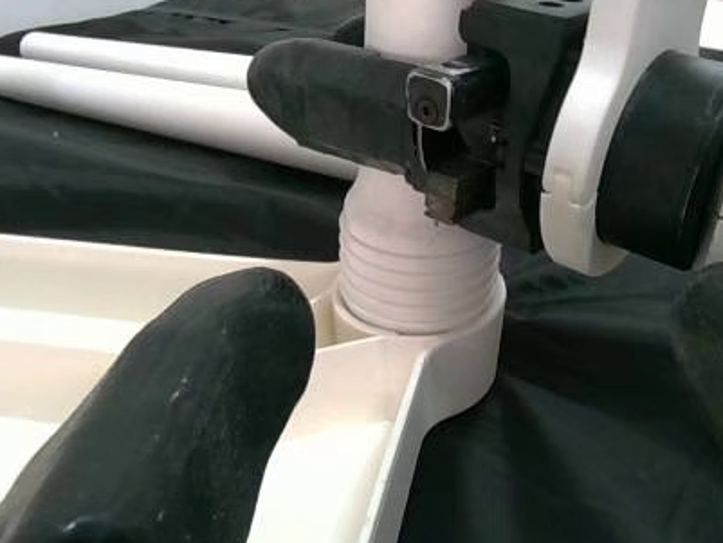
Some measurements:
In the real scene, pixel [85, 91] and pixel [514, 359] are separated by 29 centimeters, point to point.
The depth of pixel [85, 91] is 42 centimeters.
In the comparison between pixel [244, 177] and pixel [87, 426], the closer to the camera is pixel [87, 426].
